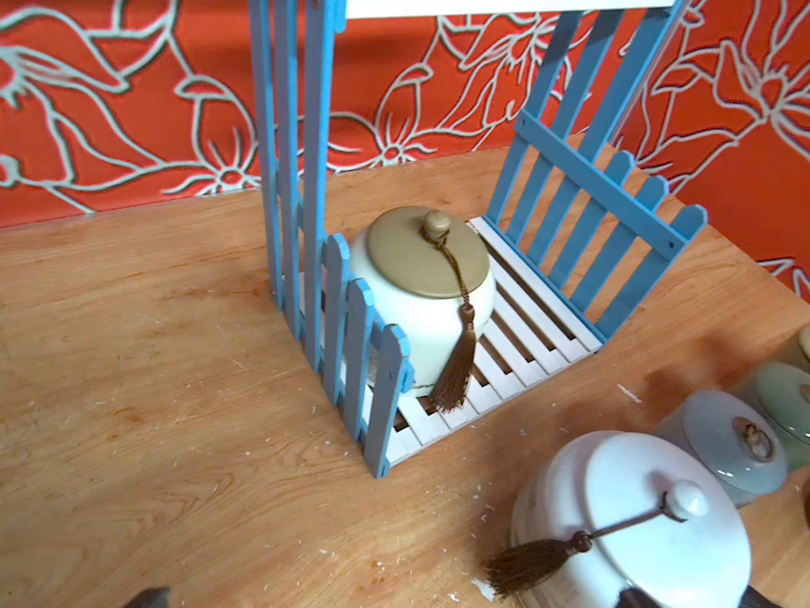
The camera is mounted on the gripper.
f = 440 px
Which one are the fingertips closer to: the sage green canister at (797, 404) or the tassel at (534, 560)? The tassel
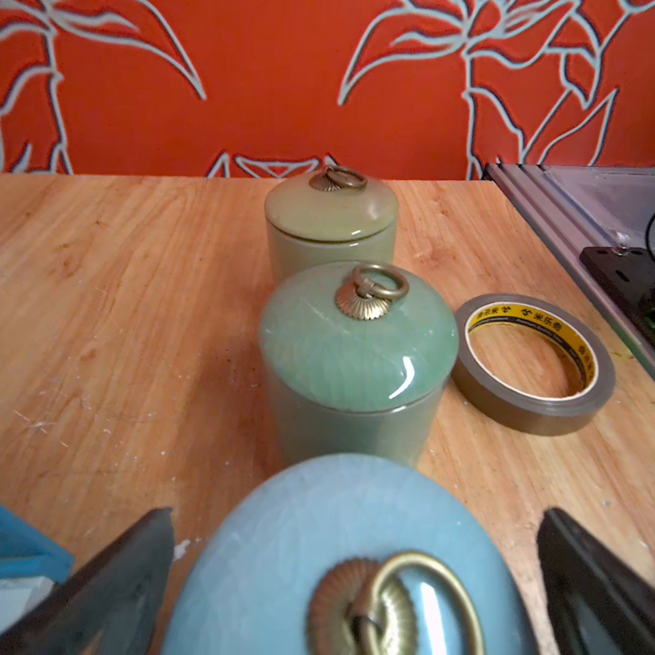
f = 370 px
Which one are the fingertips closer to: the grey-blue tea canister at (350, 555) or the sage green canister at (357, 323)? The grey-blue tea canister
